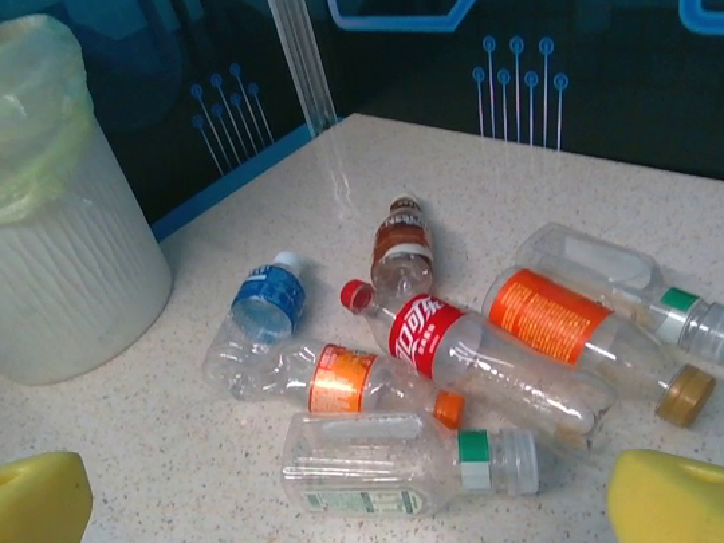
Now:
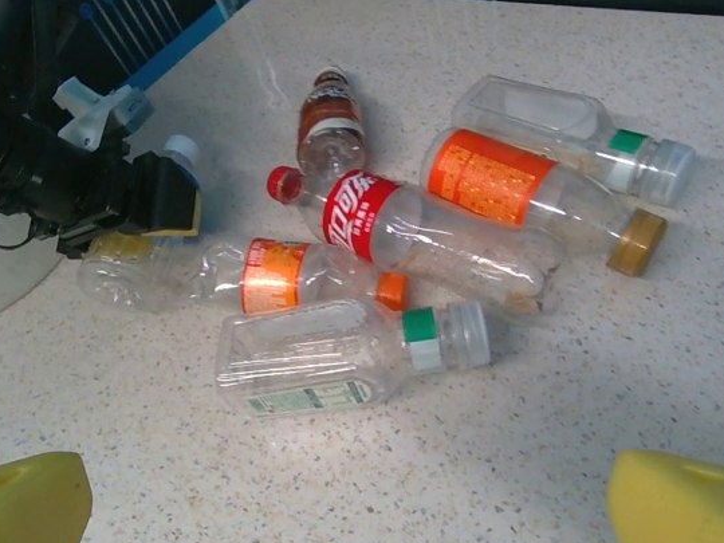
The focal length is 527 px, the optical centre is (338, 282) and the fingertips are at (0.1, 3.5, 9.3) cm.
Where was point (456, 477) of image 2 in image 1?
out of view
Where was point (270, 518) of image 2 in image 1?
out of view
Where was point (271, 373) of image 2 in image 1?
[331, 472]
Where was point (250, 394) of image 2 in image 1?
[310, 490]
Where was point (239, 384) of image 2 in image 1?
[302, 478]
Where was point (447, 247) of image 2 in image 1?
[503, 375]
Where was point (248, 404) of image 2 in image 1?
[306, 498]
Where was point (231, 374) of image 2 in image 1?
[295, 468]
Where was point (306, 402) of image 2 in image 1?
[359, 505]
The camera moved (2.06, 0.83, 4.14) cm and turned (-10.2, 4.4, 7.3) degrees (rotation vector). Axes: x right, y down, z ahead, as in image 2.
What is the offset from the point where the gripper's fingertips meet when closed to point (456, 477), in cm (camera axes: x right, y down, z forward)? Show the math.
Same point in image 1: out of view, so can't triangulate
Depth: about 29.6 cm
Right of the camera = (x - centre x) * depth / focal length = (456 - 338) * 29.6 / 527 = 6.6 cm
Down from the camera = (y - centre y) * depth / focal length = (477 - 282) * 29.6 / 527 = 11.0 cm
Offset = (right, down, depth) - fingertips = (6.6, 11.0, 29.6) - (0.1, 3.5, 9.3) = (6.5, 7.5, 20.3) cm
Between the fingers? no
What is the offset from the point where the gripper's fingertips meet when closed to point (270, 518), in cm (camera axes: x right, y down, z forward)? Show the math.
Same point in image 1: out of view, so can't triangulate
Depth: about 31.1 cm
Right of the camera = (x - centre x) * depth / focal length = (270 - 338) * 31.1 / 527 = -4.0 cm
Down from the camera = (y - centre y) * depth / focal length = (518 - 282) * 31.1 / 527 = 13.9 cm
Offset = (right, down, depth) - fingertips = (-4.0, 13.9, 31.1) - (0.1, 3.5, 9.3) = (-4.1, 10.4, 21.8) cm
Between the fingers? no
